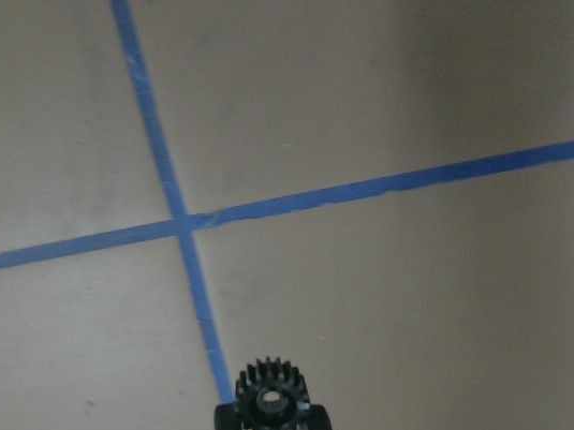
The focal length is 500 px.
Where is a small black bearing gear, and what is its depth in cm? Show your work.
Location: (279, 412)
Opposite edges: (236, 406), (306, 389)
Apparent size = sqrt((306 - 236)**2 + (406 - 389)**2) = 72 px
True size ~ 2.1 cm
Distance = focal length * true size / apparent size = 500 * 2.1 / 72 = 14.6 cm
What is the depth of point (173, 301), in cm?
30.4
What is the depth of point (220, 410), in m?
0.15
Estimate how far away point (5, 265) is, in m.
0.30
